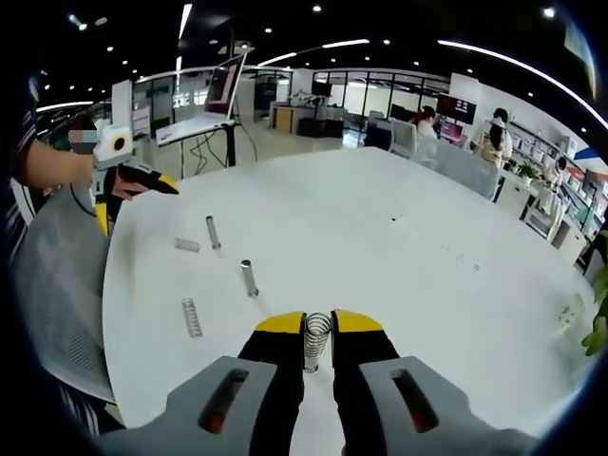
Which is nearer to us in this shot, point 279,95 or point 243,77?
A) point 279,95 B) point 243,77
B
I need to know which of point 394,89 and point 196,186 is farther from the camera.
A) point 394,89 B) point 196,186
A
How far is point 410,89 from me, looking through this camera?
A) 3.62 meters B) 2.31 meters
A
Distance of point 243,77 relative to point 196,186?
A) 5.30 meters B) 9.49 meters
A
